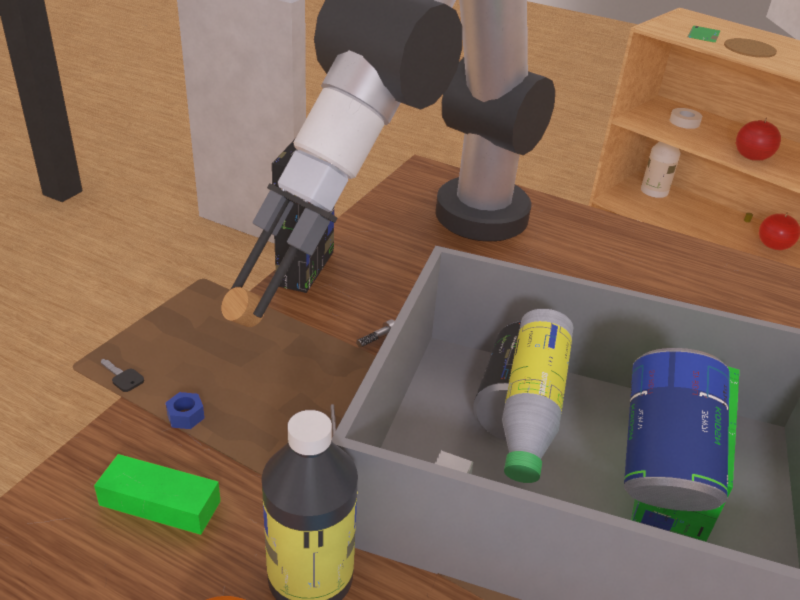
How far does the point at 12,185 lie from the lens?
279.9 centimetres

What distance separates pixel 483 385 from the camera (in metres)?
0.754

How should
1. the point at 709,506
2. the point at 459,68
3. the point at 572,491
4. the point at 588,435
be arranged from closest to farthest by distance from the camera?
the point at 709,506, the point at 572,491, the point at 588,435, the point at 459,68

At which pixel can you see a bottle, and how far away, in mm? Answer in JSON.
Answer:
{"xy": [310, 513], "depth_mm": 546}

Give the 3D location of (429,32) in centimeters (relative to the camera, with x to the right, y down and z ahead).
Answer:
(2.8, -25.1, 73.8)

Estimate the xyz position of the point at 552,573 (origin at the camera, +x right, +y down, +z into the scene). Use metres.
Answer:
(0.118, 0.211, 0.608)

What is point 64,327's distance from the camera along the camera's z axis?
2.203 meters

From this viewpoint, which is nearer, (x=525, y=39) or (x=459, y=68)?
(x=525, y=39)

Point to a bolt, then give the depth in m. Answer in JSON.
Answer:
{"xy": [376, 334], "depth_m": 0.875}

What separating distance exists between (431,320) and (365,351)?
81 mm

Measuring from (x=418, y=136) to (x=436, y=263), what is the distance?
260.7 cm

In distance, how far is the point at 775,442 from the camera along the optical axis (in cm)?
79.8

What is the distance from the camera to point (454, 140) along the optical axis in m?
3.327

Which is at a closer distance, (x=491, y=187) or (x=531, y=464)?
(x=531, y=464)

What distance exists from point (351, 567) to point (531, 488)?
0.644 ft

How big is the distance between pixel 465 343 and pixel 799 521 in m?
0.368

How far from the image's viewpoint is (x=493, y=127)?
98.0 cm

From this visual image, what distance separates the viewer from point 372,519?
25.19 inches

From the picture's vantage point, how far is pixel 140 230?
2621 millimetres
